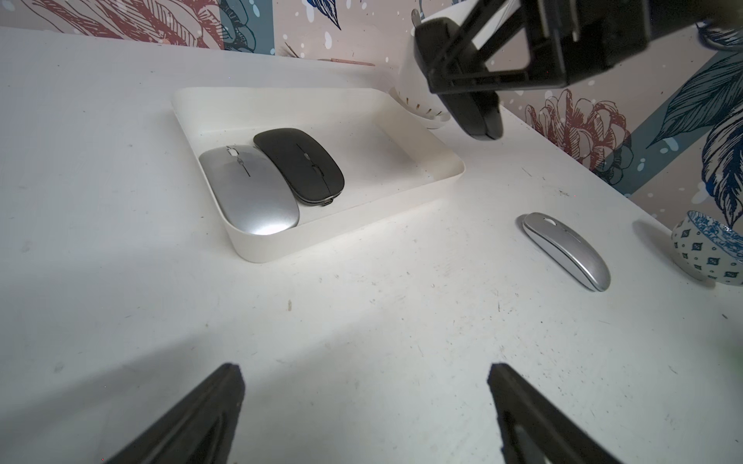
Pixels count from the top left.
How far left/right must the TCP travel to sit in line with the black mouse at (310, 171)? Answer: 5.4 centimetres left or so.
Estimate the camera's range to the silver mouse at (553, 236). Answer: Maybe 31.7 centimetres.
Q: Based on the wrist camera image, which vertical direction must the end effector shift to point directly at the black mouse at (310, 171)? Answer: Direction: up.
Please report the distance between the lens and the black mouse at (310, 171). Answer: 25.2 centimetres.
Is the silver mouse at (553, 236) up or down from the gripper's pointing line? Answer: You'd move down.
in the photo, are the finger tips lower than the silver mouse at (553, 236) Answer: Yes.
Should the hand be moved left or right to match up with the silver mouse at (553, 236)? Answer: The answer is right.
